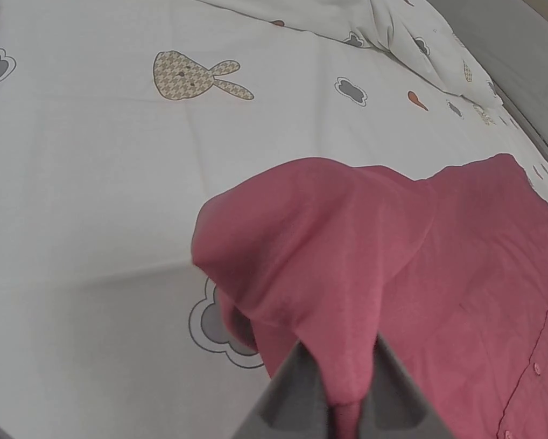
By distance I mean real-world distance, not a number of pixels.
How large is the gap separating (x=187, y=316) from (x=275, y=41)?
0.293 meters

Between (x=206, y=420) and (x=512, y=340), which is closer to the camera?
(x=206, y=420)

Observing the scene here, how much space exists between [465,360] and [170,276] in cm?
19.3

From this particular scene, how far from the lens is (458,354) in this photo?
15.8 cm

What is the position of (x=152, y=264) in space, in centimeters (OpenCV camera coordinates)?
(-5.9, 2.2, 13.5)

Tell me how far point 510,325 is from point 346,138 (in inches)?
9.20

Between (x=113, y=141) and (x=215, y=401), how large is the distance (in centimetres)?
14.6

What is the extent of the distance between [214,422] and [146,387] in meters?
0.032

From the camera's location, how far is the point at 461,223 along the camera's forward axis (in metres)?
0.237

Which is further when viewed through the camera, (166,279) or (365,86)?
(365,86)

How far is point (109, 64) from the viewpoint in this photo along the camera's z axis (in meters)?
0.181

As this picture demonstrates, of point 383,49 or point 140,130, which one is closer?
point 140,130

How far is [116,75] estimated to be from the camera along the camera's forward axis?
7.02 inches

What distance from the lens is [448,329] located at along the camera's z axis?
6.57 inches

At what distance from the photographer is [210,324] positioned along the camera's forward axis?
5.20 inches

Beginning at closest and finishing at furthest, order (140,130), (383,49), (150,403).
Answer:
(150,403) < (140,130) < (383,49)

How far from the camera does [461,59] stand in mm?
408

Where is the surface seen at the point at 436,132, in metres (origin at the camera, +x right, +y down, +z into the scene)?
(0.224, -0.119, 0.332)

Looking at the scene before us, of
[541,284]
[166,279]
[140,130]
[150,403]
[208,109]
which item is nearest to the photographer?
[150,403]

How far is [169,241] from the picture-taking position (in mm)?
144

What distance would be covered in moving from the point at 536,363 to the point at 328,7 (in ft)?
1.656

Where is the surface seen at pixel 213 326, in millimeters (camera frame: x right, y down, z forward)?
(-29, 50, 132)

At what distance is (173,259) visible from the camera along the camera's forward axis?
0.140 metres
